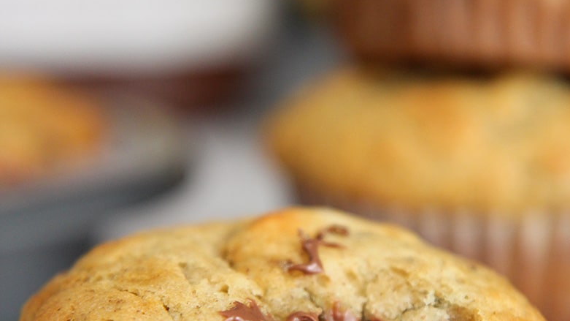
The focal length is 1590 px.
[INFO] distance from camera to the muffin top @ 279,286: 20.7 cm
